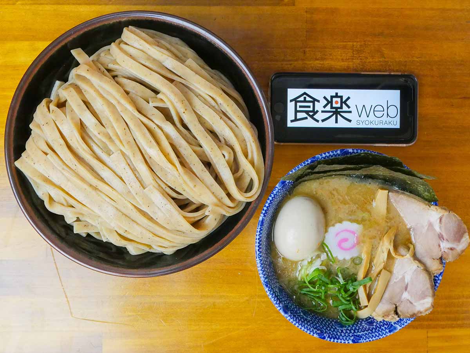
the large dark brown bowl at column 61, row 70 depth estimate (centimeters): 54.5
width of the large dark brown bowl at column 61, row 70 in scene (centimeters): 22.0
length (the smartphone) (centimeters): 13.8
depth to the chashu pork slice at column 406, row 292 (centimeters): 59.3
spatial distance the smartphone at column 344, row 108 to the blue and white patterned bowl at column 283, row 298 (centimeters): 18.6
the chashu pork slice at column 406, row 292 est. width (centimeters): 4.7
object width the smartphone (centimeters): 6.5
